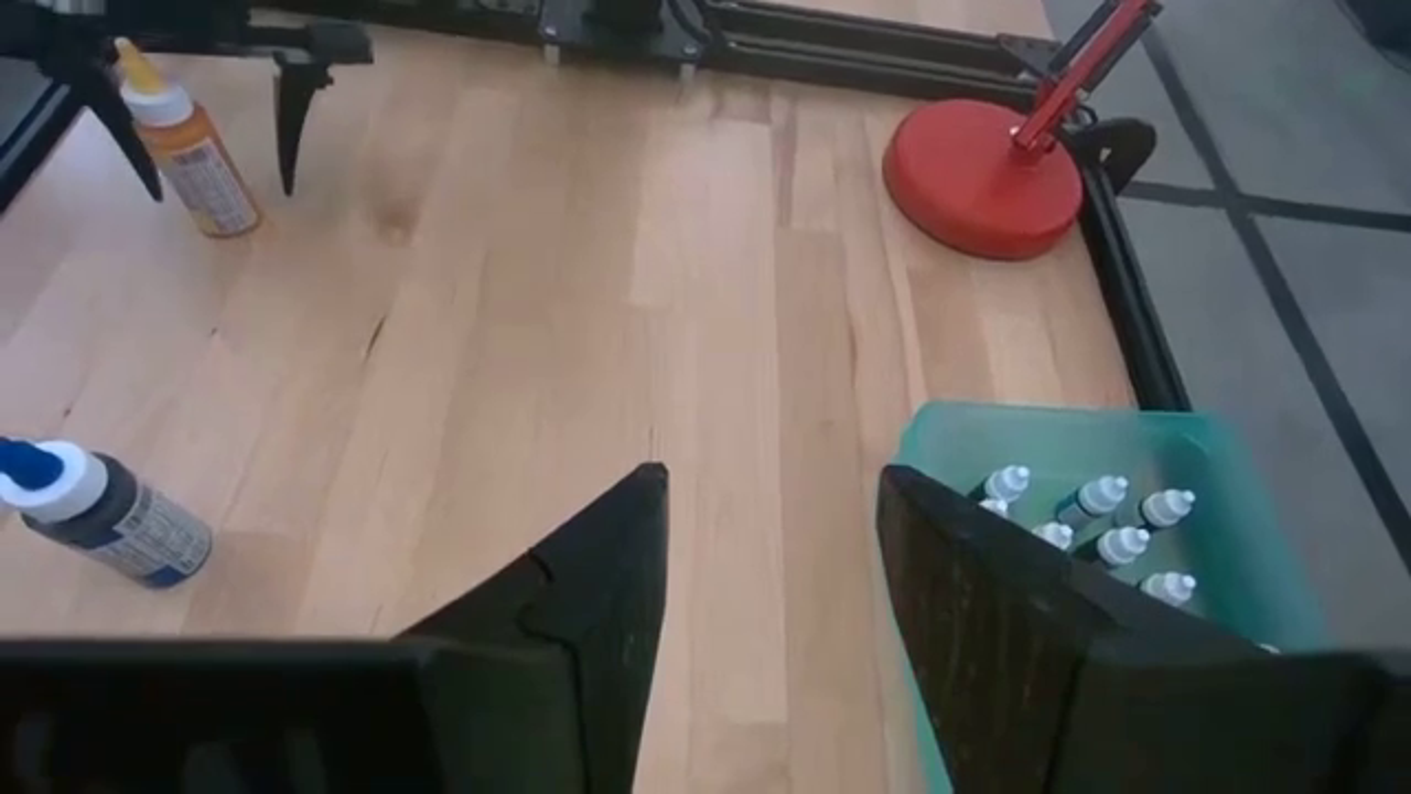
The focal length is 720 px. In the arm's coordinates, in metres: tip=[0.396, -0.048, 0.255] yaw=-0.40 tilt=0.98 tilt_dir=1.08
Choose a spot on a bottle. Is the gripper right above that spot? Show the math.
Bottle: pixel (80, 499)
Where the gripper would land: (645, 767)
Gap right in the image: about -0.222 m
Gap up in the image: about 0.072 m
Image right, in the arm's axes = (cos(yaw), sin(yaw)) = (cos(-0.40), sin(-0.40)) = (0.921, -0.389)
Image up, in the arm's axes = (-sin(yaw), cos(yaw)) = (0.389, 0.921)
Move = gap right * image right + gap up * image up = -0.222 * (0.921, -0.389) + 0.072 * (0.389, 0.921) = (-0.176, 0.153) m
Target = tip + move = (0.396, -0.048) + (-0.176, 0.153) = (0.220, 0.105) m
Length of the move = sqrt((-0.176)^2 + 0.153^2) = 0.233 m
Lined up (within 0.02 m)? 0.233 >= 0.02, so no
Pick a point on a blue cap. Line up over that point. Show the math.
Blue cap: pixel (36, 477)
Where the gripper would land: (645, 767)
Gap right in the image: about -0.231 m
Gap up in the image: about 0.074 m
Image right, in the arm's axes = (cos(yaw), sin(yaw)) = (cos(-0.40), sin(-0.40)) = (0.921, -0.389)
Image up, in the arm's axes = (-sin(yaw), cos(yaw)) = (0.389, 0.921)
Move = gap right * image right + gap up * image up = -0.231 * (0.921, -0.389) + 0.074 * (0.389, 0.921) = (-0.184, 0.158) m
Target = tip + move = (0.396, -0.048) + (-0.184, 0.158) = (0.212, 0.110) m
Length of the move = sqrt((-0.184)^2 + 0.158^2) = 0.243 m
Lined up already (within 0.02 m)? 0.243 >= 0.02, so no
